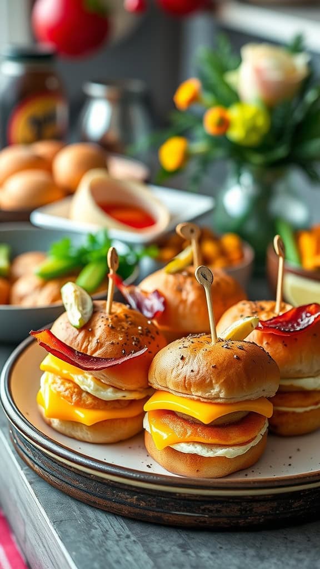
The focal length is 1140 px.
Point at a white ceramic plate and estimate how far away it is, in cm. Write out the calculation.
Pixel: (166, 195)
Endpoints: (31, 221), (213, 206)
Size in pixels = √((213 − 31)² + (221 − 206)²) = 183 px
True size ≈ 15.4 cm
Distance from the camera = focal length × true size / size in pixels = 1140 × 15.4 / 183 = 95.9 cm
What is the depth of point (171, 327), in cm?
73.6
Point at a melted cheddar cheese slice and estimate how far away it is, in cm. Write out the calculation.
Pixel: (205, 407)
Endpoints: (144, 404), (272, 410)
Size in pixels = √((272 − 144)² + (410 − 404)²) = 128 px
True size ≈ 7.1 cm
Distance from the camera = focal length × true size / size in pixels = 1140 × 7.1 / 128 = 63.2 cm
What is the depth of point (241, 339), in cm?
65.9
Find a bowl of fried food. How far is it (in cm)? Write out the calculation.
Pixel: (213, 253)
Endpoints: (159, 243), (252, 260)
Size in pixels = √((252 − 159)² + (260 − 243)²) = 95 px
True size ≈ 7.6 cm
Distance from the camera = focal length × true size / size in pixels = 1140 × 7.6 / 95 = 91.2 cm
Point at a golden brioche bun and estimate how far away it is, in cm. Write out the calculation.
Pixel: (214, 370)
Endpoints: (151, 365), (278, 374)
Size in pixels = √((278 − 151)² + (374 − 365)²) = 127 px
True size ≈ 7.1 cm
Distance from the camera = focal length × true size / size in pixels = 1140 × 7.1 / 127 = 63.7 cm
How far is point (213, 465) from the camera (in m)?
0.632
